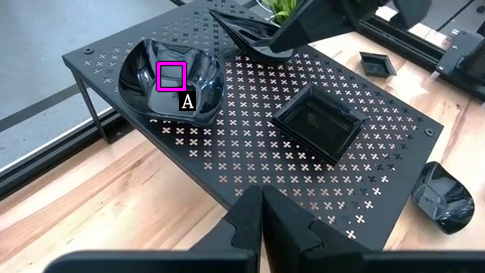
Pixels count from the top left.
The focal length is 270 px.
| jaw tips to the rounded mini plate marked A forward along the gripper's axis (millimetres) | 161 |
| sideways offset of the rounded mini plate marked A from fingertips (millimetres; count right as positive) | -72 |
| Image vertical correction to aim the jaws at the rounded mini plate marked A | up |
